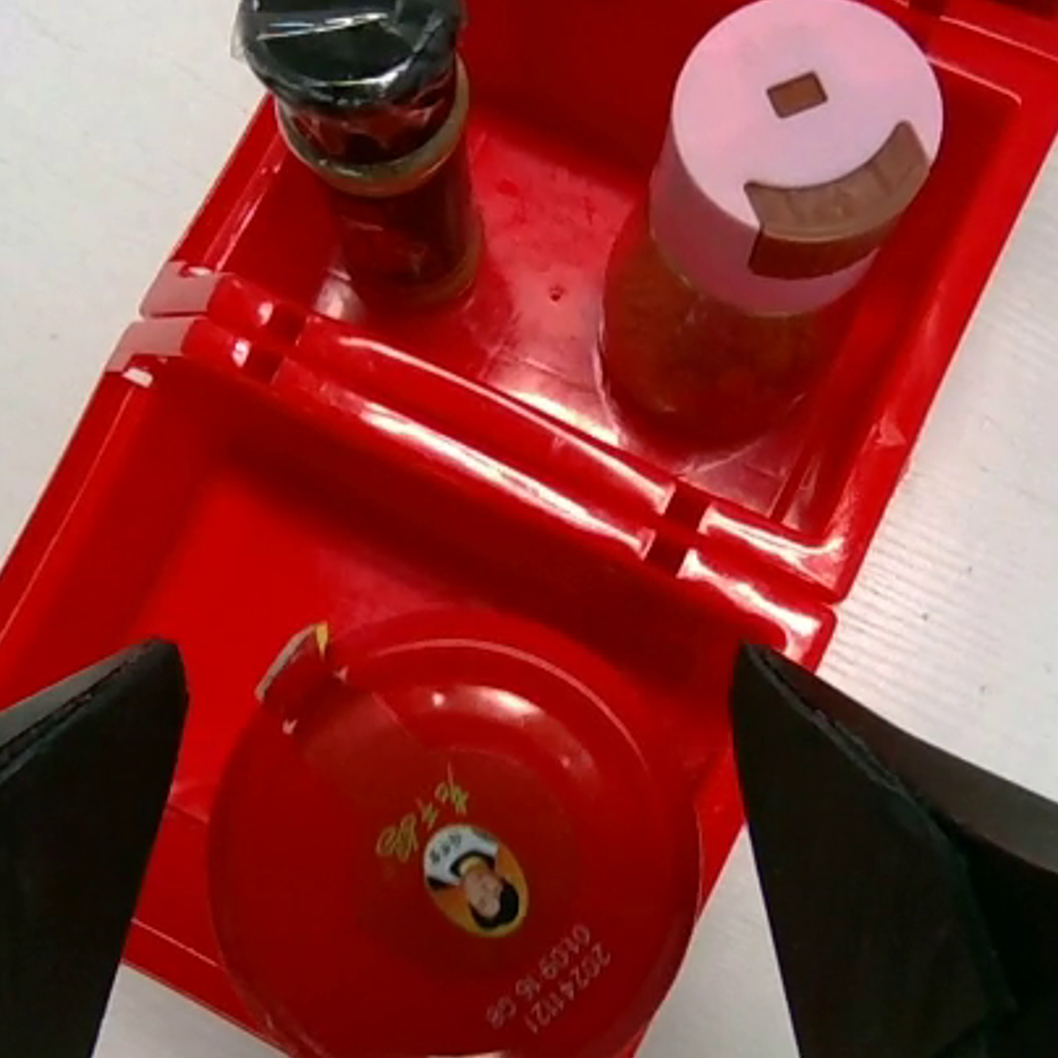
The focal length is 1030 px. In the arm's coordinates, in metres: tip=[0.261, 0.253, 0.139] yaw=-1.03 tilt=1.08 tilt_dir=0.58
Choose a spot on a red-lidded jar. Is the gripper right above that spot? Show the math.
Red-lidded jar: at (459, 852)
Where the gripper would land: (454, 668)
Offset right in the image ≈ 0.003 m
Offset up in the image ≈ -0.025 m
Image right, in the arm's axes = (cos(yaw), sin(yaw)) = (cos(-1.03), sin(-1.03)) = (0.515, -0.857)
Image up, in the arm's axes = (-sin(yaw), cos(yaw)) = (0.857, 0.515)
Move = offset right * image right + offset up * image up = 0.003 * (0.515, -0.857) + (-0.025) * (0.857, 0.515) = (-0.020, -0.015) m
New position = tip + move = (0.261, 0.253) + (-0.020, -0.015) = (0.241, 0.238) m
Distance to move = sqrt((-0.020)^2 + (-0.015)^2) = 0.025 m
Lined up (within 0.02 m)? 0.025 >= 0.02, so no
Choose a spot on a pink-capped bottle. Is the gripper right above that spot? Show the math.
Pink-capped bottle: at (802, 134)
Where the gripper would land: (454, 668)
Offset right in the image ≈ 0.057 m
Offset up in the image ≈ 0.093 m
Image right, in the arm's axes = (cos(yaw), sin(yaw)) = (cos(-1.03), sin(-1.03)) = (0.515, -0.857)
Image up, in the arm's axes = (-sin(yaw), cos(yaw)) = (0.857, 0.515)
Move = offset right * image right + offset up * image up = 0.057 * (0.515, -0.857) + 0.093 * (0.857, 0.515) = (0.109, -0.001) m
New position = tip + move = (0.261, 0.253) + (0.109, -0.001) = (0.370, 0.252) m
Distance to move = sqrt(0.109^2 + (-0.001)^2) = 0.109 m
Lined up (within 0.02 m)? 0.109 >= 0.02, so no
